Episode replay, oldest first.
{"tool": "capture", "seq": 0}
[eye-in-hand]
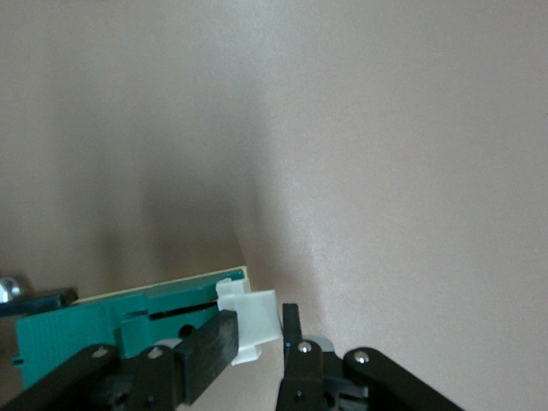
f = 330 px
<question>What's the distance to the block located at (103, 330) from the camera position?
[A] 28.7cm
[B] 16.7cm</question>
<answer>[B]</answer>
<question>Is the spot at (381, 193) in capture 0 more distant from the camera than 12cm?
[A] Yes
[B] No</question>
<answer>[A]</answer>
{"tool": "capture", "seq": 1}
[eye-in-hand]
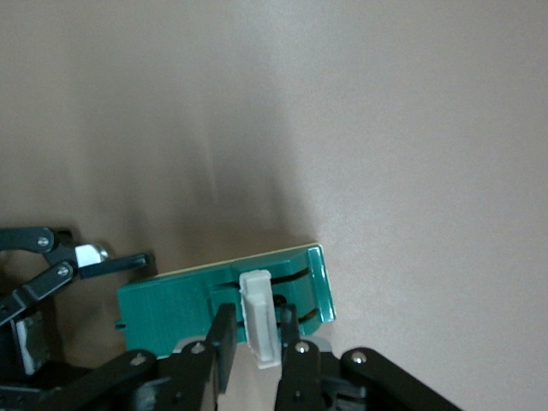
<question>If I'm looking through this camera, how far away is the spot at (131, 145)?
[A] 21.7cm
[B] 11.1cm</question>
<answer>[A]</answer>
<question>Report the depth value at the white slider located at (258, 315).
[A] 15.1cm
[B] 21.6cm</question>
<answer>[A]</answer>
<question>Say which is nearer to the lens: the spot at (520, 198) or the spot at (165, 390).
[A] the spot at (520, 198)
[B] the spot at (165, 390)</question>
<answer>[B]</answer>
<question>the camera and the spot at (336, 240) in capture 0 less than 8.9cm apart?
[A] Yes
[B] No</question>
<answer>[B]</answer>
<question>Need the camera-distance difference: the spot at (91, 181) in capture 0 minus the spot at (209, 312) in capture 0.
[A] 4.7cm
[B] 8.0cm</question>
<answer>[A]</answer>
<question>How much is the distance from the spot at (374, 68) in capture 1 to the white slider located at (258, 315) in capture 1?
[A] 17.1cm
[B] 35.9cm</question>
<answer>[A]</answer>
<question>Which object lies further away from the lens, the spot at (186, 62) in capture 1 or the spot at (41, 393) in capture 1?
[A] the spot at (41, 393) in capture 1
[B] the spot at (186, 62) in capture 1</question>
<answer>[B]</answer>
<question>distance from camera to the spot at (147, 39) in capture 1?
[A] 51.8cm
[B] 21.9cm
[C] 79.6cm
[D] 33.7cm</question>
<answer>[B]</answer>
